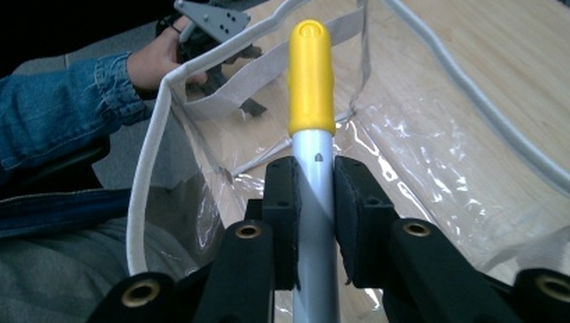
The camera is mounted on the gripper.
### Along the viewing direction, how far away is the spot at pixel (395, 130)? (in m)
0.397 m

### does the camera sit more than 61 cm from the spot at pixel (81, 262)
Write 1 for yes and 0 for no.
0

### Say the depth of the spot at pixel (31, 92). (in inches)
15.7 in

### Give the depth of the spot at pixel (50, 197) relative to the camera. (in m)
0.386 m

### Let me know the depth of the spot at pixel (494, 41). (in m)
0.447 m

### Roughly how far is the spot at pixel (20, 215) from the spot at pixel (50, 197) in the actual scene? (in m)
0.043 m

